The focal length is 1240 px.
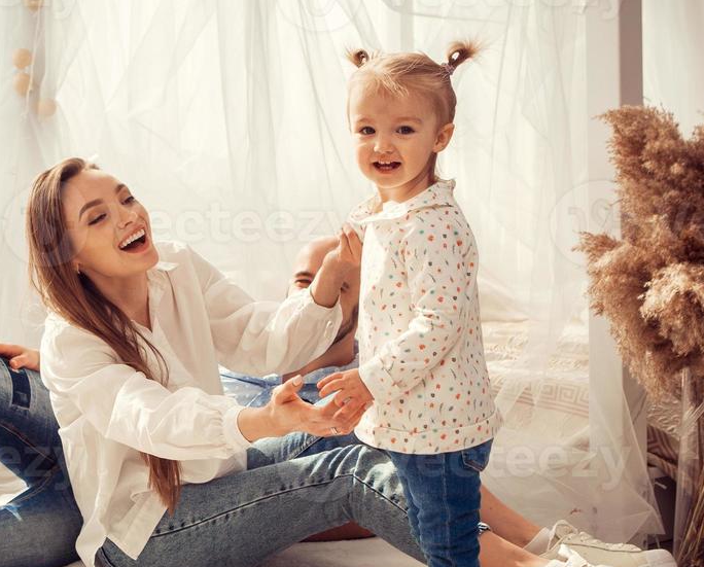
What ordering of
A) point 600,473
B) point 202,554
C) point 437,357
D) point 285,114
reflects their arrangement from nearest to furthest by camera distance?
point 437,357 → point 202,554 → point 600,473 → point 285,114

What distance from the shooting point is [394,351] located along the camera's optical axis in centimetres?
141

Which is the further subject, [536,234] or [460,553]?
[536,234]

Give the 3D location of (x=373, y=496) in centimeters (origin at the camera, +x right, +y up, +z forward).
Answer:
(3, -30, 174)

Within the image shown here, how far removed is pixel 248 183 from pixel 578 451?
2.80 feet

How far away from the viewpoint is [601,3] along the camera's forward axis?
2.11 m

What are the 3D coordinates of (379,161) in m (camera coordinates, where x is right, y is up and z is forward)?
(0.03, 0.15, 1.48)

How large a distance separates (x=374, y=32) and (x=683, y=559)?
1.13 m

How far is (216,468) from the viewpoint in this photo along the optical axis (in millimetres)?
1816

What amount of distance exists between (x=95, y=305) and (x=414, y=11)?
96cm

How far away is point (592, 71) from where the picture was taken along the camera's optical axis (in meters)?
2.14

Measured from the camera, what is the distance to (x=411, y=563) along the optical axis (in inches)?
82.6

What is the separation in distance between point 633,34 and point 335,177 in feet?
2.13

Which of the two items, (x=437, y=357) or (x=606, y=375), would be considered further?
(x=606, y=375)

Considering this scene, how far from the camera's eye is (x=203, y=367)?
6.29ft

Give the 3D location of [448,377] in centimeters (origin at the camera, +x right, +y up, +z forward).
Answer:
(11, -11, 145)

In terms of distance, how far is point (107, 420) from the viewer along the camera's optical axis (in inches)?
67.5

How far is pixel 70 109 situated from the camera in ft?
9.23

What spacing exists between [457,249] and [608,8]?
837 millimetres

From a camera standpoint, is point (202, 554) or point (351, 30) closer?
point (202, 554)

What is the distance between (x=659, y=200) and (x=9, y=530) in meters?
1.12

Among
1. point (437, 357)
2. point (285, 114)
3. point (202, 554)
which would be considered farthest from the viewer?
point (285, 114)

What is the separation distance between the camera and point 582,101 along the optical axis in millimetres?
2269
